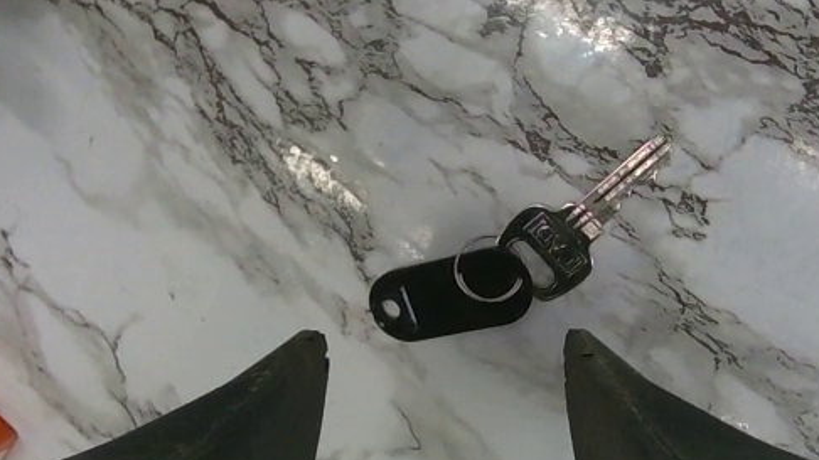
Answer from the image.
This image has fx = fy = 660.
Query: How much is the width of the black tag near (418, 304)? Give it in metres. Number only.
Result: 0.022
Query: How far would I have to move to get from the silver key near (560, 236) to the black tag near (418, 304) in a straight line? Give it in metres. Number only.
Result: 0.044
